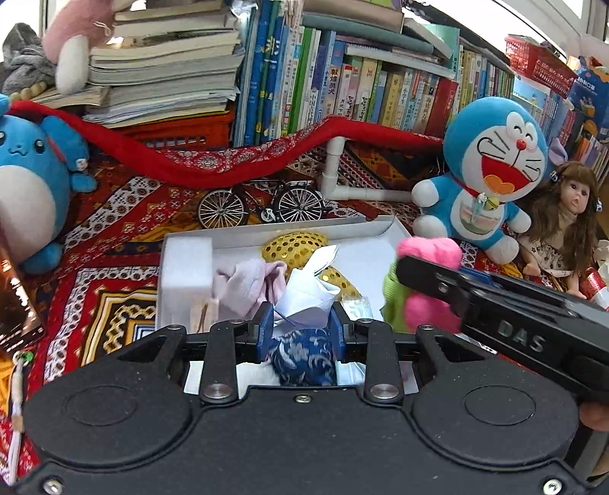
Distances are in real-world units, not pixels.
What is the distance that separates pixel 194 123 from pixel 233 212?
0.426 ft

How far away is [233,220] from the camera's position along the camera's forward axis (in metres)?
0.368

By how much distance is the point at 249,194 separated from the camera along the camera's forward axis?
0.385m

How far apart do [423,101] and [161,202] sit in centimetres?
45.3

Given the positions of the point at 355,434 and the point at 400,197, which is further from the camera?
the point at 400,197

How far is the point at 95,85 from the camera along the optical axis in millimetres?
235

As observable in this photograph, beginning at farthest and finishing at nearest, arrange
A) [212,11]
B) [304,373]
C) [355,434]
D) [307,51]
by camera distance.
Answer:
[307,51] > [212,11] > [304,373] > [355,434]

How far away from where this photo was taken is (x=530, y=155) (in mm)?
273

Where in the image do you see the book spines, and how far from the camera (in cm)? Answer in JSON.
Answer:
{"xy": [343, 95], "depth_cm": 38.8}

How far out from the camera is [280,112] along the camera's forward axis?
36.3cm

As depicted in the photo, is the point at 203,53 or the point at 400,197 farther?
the point at 400,197

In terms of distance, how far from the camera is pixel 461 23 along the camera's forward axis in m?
0.350

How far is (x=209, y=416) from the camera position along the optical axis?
50 millimetres

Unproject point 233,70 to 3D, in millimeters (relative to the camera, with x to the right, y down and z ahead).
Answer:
(-81, -199, 283)

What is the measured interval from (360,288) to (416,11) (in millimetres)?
483

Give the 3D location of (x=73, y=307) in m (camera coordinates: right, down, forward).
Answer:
(-0.256, 0.076, 0.234)
